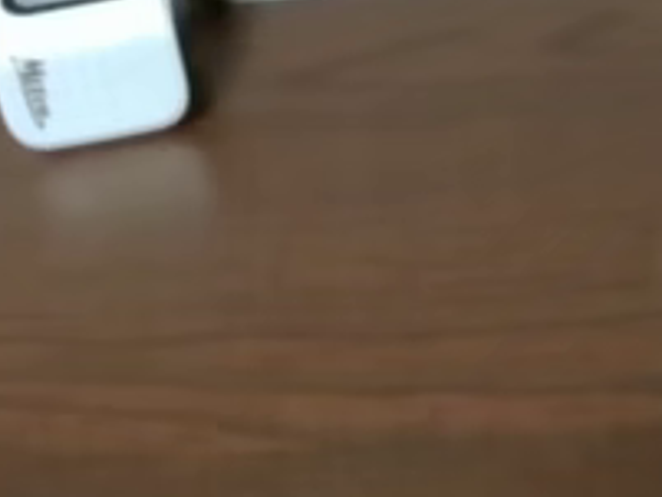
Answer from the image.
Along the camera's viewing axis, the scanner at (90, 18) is 47.9 centimetres out.
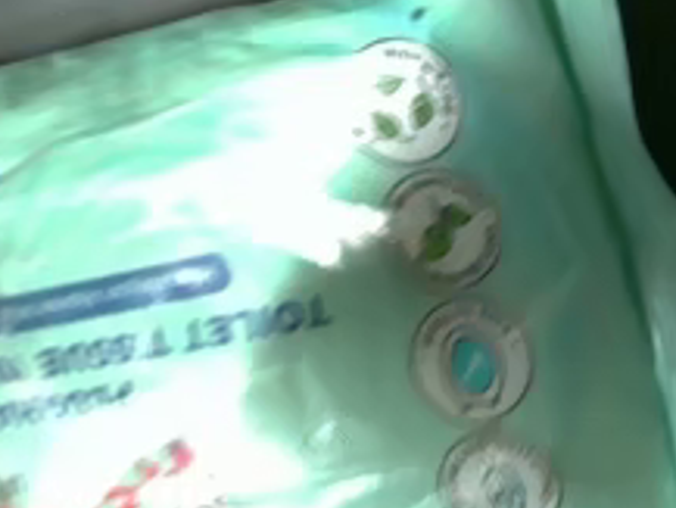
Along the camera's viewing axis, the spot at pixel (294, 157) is 11.9 centimetres out.
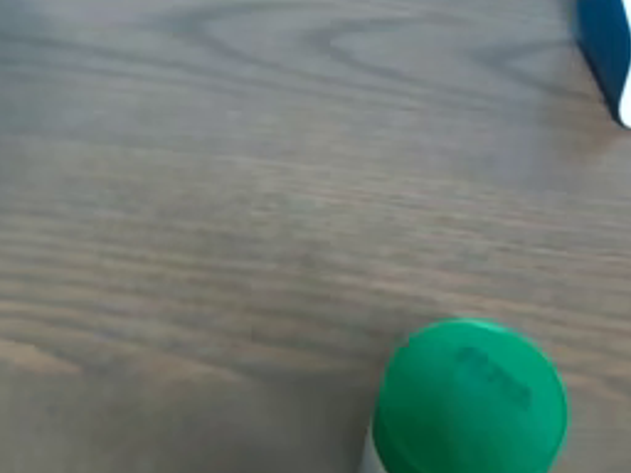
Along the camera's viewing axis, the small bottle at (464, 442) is 25.4 centimetres out.
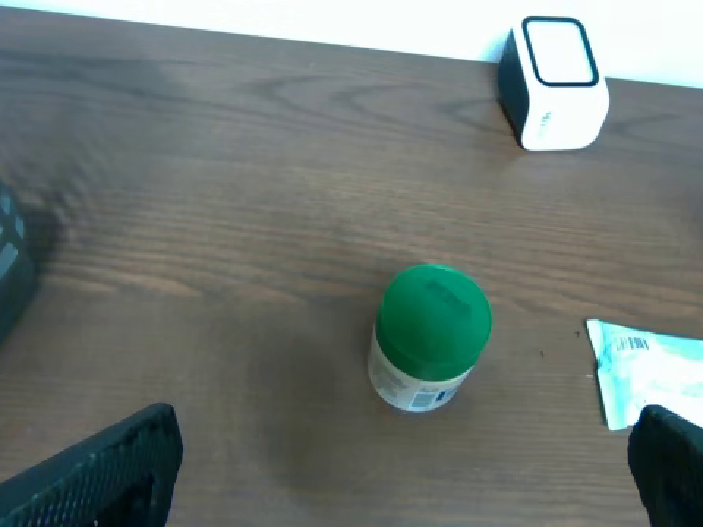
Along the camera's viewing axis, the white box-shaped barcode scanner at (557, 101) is 43.8 centimetres out.
